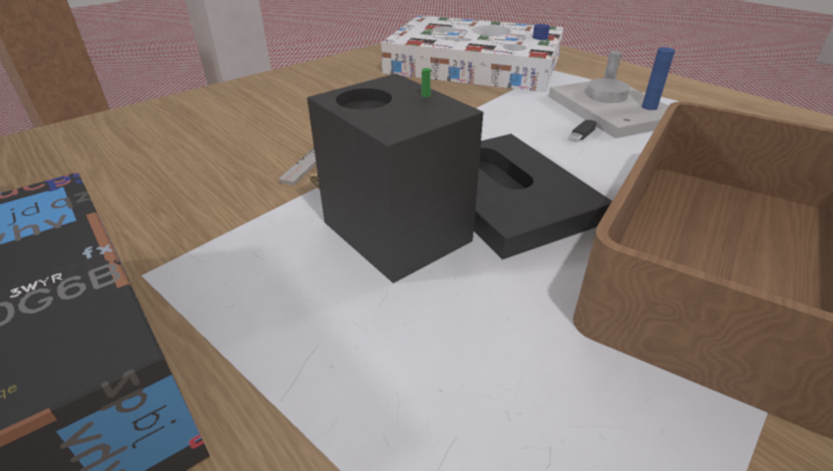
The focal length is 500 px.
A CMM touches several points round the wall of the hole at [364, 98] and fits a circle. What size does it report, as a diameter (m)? 0.029
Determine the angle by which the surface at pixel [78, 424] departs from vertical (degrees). 0
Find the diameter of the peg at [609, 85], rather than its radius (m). 0.035
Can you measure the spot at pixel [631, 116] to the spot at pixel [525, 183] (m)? 0.144
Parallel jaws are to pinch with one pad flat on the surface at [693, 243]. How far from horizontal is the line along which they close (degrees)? 90
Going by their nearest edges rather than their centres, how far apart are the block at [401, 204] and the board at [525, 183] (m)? 0.005
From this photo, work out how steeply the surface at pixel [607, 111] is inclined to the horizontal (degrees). 0
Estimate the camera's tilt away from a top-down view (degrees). 53
